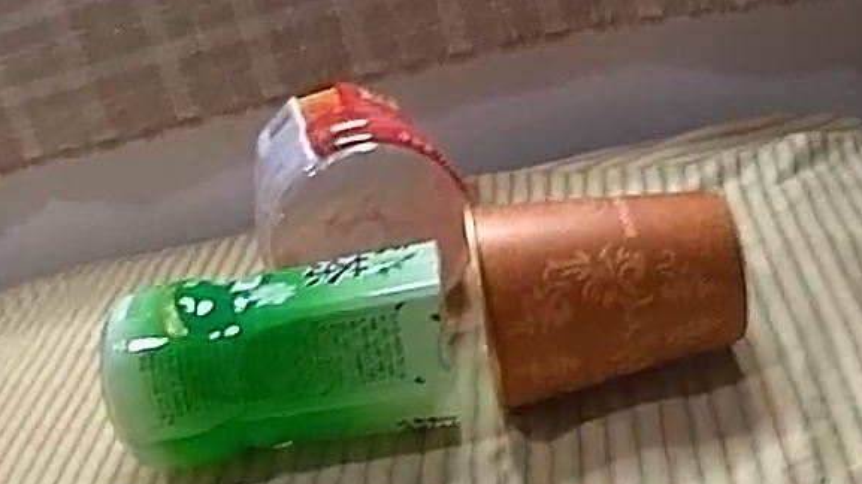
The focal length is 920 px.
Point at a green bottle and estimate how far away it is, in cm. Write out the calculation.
Location: (212, 371)
Endpoints: (105, 388), (449, 333)
Size in the image = √((449 - 105)² + (388 - 333)²) = 348 px
Real size ≈ 11.2 cm
Distance = focal length · real size / size in the image = 920 · 11.2 / 348 = 29.6 cm
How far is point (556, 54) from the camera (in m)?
0.44
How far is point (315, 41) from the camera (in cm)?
42.7
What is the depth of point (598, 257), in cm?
26.8
